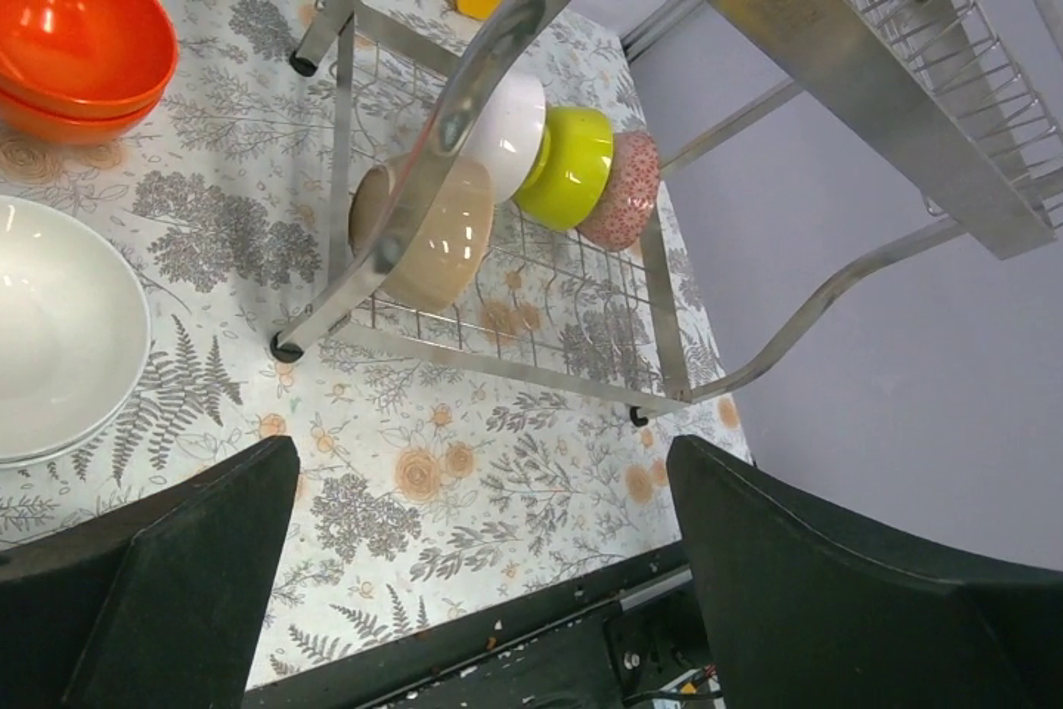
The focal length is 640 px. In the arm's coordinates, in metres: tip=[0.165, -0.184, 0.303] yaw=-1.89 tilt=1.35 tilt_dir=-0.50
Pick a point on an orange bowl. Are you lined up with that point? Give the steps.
Orange bowl: pixel (81, 55)
Going straight down, the gripper lands at: (169, 554)
Error right in the image: about -0.114 m
Error up in the image: about 0.271 m
Image right, in the arm's axes = (cos(yaw), sin(yaw)) = (cos(-1.89), sin(-1.89)) = (-0.314, -0.949)
Image up, in the arm's axes = (-sin(yaw), cos(yaw)) = (0.949, -0.314)
Move = error right * image right + error up * image up = -0.114 * (-0.314, -0.949) + 0.271 * (0.949, -0.314) = (0.293, 0.023) m
Target = tip + move = (0.165, -0.184) + (0.293, 0.023) = (0.458, -0.161) m
Length of the move = sqrt(0.293^2 + 0.023^2) = 0.294 m
Lined up (within 0.02 m)? 0.294 >= 0.02, so no
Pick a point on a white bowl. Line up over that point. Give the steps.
White bowl: pixel (8, 310)
Going straight down, the gripper lands at: (169, 554)
Error right in the image: about -0.106 m
Error up in the image: about 0.104 m
Image right, in the arm's axes = (cos(yaw), sin(yaw)) = (cos(-1.89), sin(-1.89)) = (-0.314, -0.949)
Image up, in the arm's axes = (-sin(yaw), cos(yaw)) = (0.949, -0.314)
Move = error right * image right + error up * image up = -0.106 * (-0.314, -0.949) + 0.104 * (0.949, -0.314) = (0.132, 0.068) m
Target = tip + move = (0.165, -0.184) + (0.132, 0.068) = (0.297, -0.116) m
Length of the move = sqrt(0.132^2 + 0.068^2) = 0.148 m
Lined up to begin with (within 0.02 m)? 0.148 >= 0.02, so no
